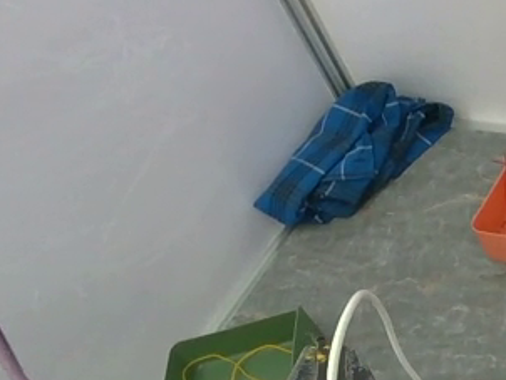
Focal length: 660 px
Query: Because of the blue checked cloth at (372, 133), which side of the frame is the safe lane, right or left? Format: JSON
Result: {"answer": "left"}
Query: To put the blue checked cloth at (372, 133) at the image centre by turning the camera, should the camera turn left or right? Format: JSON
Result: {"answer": "right"}
